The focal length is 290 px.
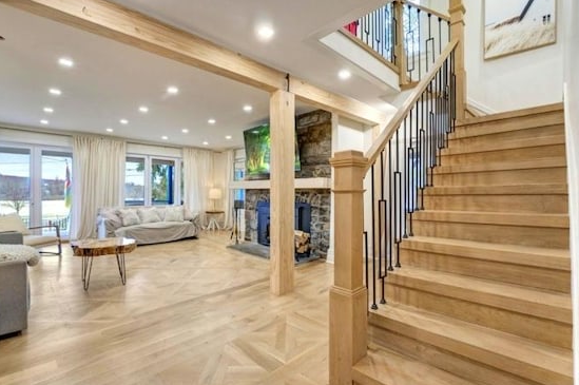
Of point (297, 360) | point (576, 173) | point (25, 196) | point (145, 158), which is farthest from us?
point (145, 158)

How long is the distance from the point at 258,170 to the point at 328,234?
205 cm

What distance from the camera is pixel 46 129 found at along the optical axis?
6.46m

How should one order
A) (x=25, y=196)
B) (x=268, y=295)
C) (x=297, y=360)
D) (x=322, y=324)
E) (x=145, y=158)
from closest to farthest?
(x=297, y=360) → (x=322, y=324) → (x=268, y=295) → (x=25, y=196) → (x=145, y=158)

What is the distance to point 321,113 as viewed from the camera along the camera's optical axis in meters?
4.90

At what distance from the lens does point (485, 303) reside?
59.1 inches

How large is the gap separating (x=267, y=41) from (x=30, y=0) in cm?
162

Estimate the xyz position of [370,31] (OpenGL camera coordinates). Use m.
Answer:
(1.13, 2.22, -3.88)

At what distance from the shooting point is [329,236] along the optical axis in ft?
15.8

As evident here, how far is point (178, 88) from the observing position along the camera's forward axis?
13.1ft

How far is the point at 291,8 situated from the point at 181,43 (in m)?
0.99

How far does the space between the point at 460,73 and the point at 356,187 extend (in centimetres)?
266

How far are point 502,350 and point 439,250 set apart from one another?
692 mm

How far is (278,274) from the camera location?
318 cm

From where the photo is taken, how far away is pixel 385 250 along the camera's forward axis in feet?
6.14

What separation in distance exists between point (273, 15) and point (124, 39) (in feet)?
3.80

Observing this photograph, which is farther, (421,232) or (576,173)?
(421,232)

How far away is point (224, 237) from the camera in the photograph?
7.29m

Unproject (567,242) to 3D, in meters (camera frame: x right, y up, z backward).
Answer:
(1.63, -0.29, -1.61)

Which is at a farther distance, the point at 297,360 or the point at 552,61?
the point at 552,61

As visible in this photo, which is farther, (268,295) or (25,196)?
(25,196)

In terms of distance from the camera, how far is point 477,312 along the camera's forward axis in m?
1.54

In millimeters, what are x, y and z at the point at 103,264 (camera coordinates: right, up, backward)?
(-2888, -1121, -4598)
